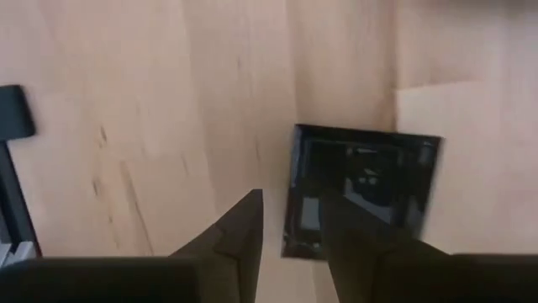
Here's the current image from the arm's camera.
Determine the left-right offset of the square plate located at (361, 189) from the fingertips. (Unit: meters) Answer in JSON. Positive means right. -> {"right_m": 0.031}
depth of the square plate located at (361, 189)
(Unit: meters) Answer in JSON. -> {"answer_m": 0.118}
